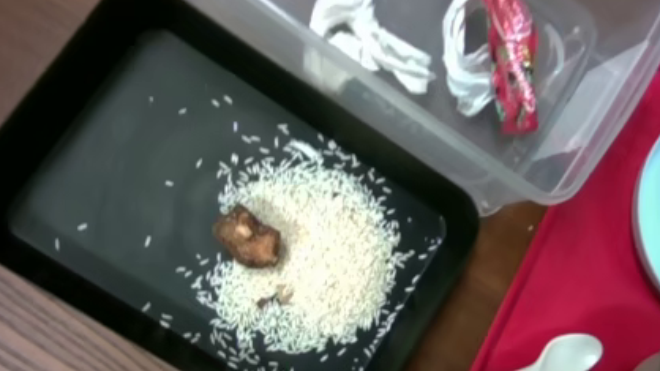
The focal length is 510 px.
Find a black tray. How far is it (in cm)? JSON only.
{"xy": [125, 112], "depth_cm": 33.3}
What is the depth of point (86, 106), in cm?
32.8
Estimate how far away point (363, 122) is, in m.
0.327
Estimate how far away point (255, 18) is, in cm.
27.6
